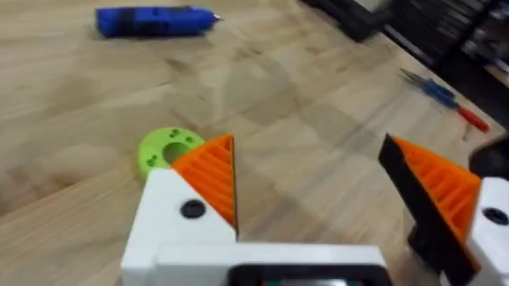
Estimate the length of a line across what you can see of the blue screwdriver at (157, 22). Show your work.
Physical span ≈ 4.5 cm
Opposite edges: (157, 6), (157, 35)
Span in pixels = 35 - 6 = 29 px
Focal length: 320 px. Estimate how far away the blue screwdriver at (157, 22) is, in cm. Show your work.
Distance = focal length * physical span / span in pixels = 320 * 4.5 / 29 = 49.7 cm
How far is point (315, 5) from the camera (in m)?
0.882
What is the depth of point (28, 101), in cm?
38.0
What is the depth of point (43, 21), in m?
0.474
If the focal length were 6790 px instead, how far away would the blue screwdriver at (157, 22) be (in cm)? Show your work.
Distance = focal length * physical span / span in pixels = 6790 * 4.5 / 29 = 1053.6 cm
